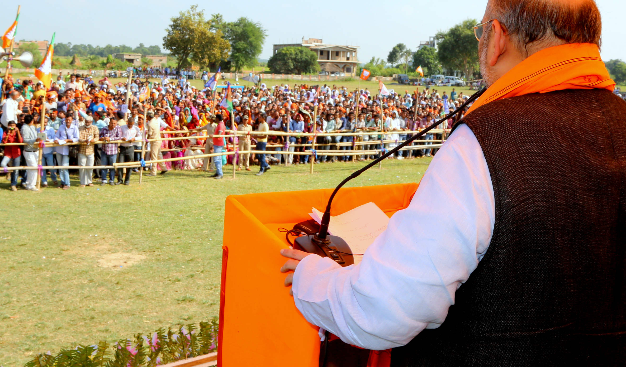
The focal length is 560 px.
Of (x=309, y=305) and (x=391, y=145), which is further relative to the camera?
(x=391, y=145)

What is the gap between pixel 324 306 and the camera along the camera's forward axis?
3.73ft

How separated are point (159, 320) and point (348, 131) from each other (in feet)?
40.1

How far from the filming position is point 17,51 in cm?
3438

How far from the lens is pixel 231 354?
5.53 feet

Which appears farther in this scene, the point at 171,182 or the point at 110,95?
the point at 110,95

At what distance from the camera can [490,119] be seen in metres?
1.03

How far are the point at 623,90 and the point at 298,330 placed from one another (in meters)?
71.5

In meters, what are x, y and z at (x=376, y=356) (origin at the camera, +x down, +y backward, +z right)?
(0.47, -1.53, 0.17)

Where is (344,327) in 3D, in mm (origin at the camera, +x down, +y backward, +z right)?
(282, -1106, 61)

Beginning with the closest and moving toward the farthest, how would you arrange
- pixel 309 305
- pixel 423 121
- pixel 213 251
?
pixel 309 305
pixel 213 251
pixel 423 121

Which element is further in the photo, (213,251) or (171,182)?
(171,182)

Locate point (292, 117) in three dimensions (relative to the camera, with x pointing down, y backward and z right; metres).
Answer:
(-1.88, -15.75, -0.59)

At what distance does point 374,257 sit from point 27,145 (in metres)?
11.0

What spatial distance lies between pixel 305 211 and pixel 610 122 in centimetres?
92

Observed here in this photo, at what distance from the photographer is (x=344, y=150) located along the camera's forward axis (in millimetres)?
16596

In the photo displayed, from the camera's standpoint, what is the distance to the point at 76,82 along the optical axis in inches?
833

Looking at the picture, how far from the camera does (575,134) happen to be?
1.04 m

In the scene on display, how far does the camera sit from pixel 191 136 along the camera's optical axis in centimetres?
1350

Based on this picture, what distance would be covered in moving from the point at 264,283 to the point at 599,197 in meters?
0.79

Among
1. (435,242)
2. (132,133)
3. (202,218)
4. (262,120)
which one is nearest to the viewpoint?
(435,242)

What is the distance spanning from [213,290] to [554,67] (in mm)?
5368

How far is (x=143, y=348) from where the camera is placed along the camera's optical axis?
3.02m
